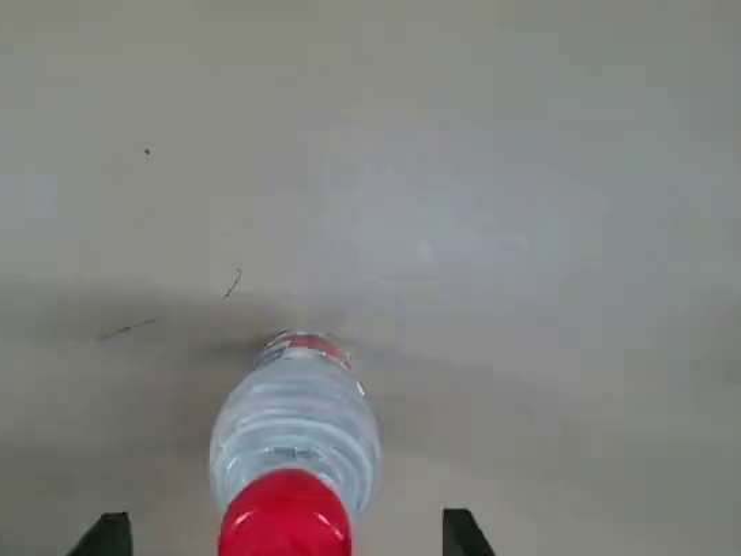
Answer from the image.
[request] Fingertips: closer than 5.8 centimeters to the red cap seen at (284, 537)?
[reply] yep
